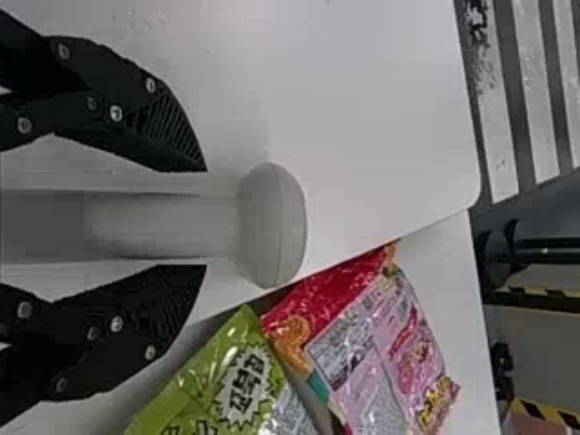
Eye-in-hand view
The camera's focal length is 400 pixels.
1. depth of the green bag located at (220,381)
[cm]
about 26 cm
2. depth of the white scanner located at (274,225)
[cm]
about 21 cm
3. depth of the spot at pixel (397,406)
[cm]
about 34 cm
